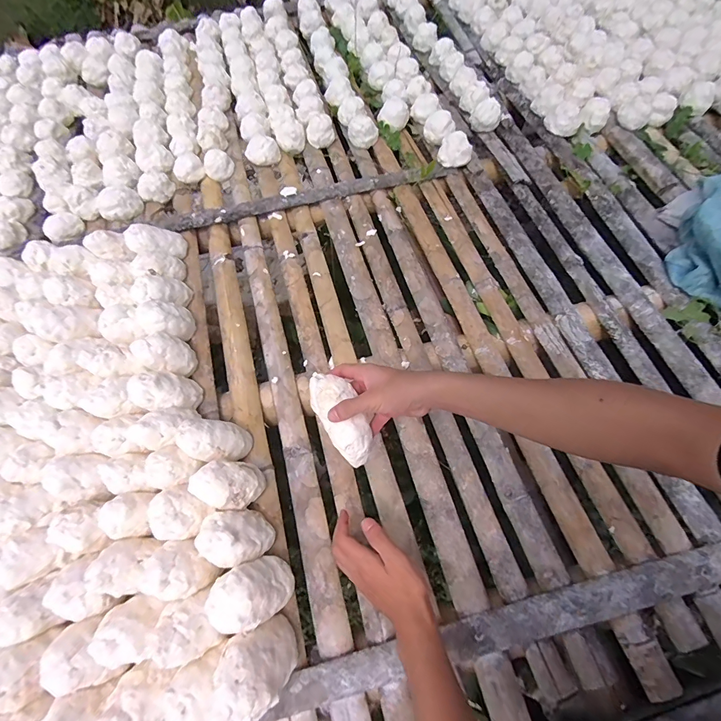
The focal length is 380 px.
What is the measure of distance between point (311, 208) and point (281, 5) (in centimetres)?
73.6

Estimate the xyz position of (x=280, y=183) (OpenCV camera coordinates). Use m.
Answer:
(-0.186, -0.409, 0.889)

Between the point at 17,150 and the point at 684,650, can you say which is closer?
the point at 684,650

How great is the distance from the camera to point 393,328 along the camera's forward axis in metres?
0.724

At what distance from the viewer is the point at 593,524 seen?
0.550 metres

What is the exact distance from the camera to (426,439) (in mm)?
629

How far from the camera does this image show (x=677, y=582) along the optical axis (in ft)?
1.627

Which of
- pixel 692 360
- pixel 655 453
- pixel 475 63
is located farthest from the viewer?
pixel 475 63

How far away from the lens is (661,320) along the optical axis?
2.209 ft

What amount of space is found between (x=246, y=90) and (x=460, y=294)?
76.9cm

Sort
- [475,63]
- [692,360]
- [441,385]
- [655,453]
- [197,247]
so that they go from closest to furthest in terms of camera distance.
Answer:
[655,453] < [441,385] < [692,360] < [197,247] < [475,63]

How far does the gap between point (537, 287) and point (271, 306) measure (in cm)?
51.9

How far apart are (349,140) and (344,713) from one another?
107.8 centimetres

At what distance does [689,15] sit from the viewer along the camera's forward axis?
0.973 metres

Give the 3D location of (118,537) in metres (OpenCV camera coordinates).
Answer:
(-0.336, 0.246, 0.533)

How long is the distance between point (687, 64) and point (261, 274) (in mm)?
1125

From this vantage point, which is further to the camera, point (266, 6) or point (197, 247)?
point (266, 6)

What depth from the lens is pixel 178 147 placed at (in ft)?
3.070

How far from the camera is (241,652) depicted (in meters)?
0.450

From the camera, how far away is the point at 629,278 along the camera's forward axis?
715mm

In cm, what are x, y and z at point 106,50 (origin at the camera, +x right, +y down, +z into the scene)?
(-70.6, -86.2, 106.5)

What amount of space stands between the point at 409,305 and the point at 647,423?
1.543 feet

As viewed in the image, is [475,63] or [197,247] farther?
[475,63]
